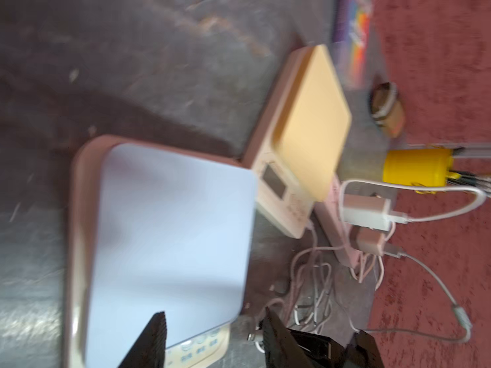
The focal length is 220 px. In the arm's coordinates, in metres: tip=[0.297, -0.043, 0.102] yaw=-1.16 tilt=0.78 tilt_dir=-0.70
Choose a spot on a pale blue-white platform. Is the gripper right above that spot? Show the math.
Pale blue-white platform: pixel (173, 240)
Spot straight below the gripper: (152, 272)
Error right in the image ≈ 0.015 m
Error up in the image ≈ 0.015 m
Image right, in the arm's axes = (cos(yaw), sin(yaw)) = (cos(-1.16), sin(-1.16)) = (0.399, -0.917)
Image up, in the arm's axes = (-sin(yaw), cos(yaw)) = (0.917, 0.399)
Move = error right × image right + error up × image up = 0.015 × (0.399, -0.917) + 0.015 × (0.917, 0.399) = (0.020, -0.008) m
Target = tip + move = (0.297, -0.043) + (0.020, -0.008) = (0.317, -0.051) m
Distance to move = √(0.020² + (-0.008)²) = 0.022 m
Lined up (within 0.02 m)? 0.022 ≥ 0.02, so no
